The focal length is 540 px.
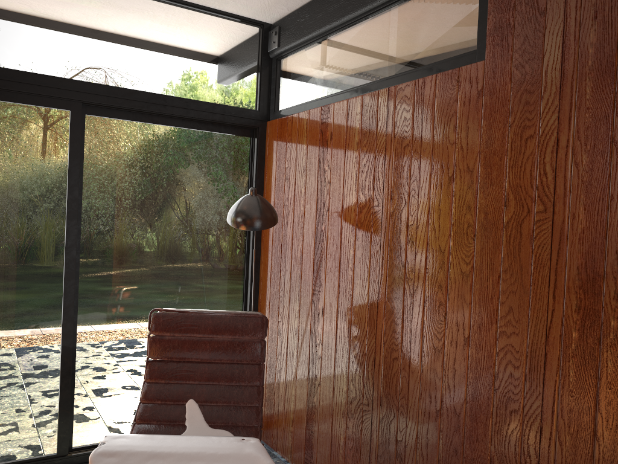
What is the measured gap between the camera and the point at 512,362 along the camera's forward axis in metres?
1.79

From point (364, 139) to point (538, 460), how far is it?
1.49 m

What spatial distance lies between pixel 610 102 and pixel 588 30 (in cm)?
24

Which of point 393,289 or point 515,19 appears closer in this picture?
point 515,19

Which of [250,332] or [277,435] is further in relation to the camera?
[277,435]

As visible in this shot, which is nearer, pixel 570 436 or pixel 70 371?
pixel 570 436

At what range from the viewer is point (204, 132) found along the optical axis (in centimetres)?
321

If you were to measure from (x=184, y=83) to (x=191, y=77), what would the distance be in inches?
2.1

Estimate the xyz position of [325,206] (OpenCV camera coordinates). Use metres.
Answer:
(0.09, -0.13, 2.77)

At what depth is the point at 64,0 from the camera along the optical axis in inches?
108

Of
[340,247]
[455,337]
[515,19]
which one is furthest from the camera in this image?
[340,247]

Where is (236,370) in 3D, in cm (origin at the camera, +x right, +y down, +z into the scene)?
(-36, 67, 262)

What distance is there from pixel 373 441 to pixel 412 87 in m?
1.55

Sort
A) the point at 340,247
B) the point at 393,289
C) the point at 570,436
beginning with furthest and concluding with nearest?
1. the point at 340,247
2. the point at 393,289
3. the point at 570,436

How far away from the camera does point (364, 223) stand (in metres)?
2.49

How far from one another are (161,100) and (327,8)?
104cm

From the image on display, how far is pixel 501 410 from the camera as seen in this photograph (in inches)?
71.8

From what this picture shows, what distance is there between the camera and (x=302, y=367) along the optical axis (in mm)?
2915

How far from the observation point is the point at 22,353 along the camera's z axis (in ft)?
8.88

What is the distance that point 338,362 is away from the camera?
8.65ft

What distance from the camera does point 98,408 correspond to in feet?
9.70

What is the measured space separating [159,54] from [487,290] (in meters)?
2.20

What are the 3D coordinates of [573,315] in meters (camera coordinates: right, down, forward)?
(0.80, 0.25, 1.62)
